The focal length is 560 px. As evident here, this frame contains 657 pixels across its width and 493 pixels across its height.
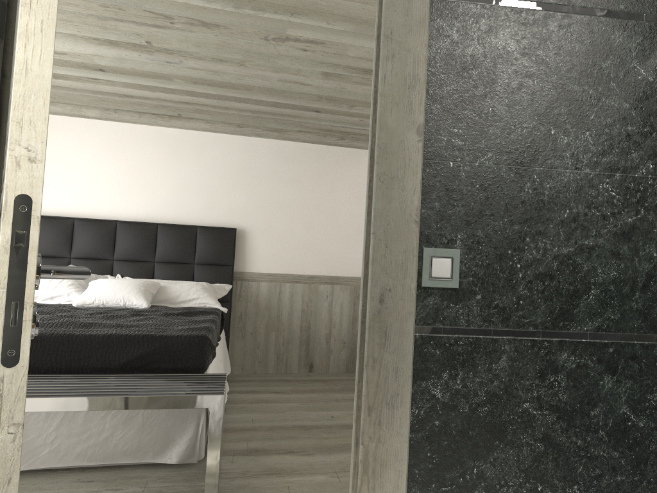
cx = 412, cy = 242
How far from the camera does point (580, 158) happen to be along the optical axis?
1930mm

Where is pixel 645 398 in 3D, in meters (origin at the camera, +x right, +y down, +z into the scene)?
(0.80, 0.54, 1.92)

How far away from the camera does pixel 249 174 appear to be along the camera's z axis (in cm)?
642

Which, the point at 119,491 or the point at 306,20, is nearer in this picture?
the point at 119,491

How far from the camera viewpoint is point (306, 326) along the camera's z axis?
6545 mm

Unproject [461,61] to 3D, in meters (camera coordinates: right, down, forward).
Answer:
(0.17, -0.61, 1.89)

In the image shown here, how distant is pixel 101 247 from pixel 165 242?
2.02ft

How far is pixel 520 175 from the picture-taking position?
190 centimetres

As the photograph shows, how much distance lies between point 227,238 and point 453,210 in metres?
4.87

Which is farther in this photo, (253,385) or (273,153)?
(273,153)

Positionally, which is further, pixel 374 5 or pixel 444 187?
pixel 374 5

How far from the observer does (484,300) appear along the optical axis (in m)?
1.87

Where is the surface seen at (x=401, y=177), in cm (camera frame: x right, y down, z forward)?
(-3, -21, 184)

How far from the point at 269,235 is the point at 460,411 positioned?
500 cm

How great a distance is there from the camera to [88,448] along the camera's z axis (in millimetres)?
3249

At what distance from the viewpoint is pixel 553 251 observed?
6.25ft

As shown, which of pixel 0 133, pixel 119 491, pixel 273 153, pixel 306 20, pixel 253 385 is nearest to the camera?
pixel 0 133

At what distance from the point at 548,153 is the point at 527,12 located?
0.49 m

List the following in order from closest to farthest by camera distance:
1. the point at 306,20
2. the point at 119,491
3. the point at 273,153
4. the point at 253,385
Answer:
the point at 119,491 < the point at 306,20 < the point at 253,385 < the point at 273,153

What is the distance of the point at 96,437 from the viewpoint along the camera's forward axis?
10.7ft

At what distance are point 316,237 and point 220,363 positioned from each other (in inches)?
86.3

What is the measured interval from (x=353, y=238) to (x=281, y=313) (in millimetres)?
1219

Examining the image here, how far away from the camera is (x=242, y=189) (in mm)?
6397
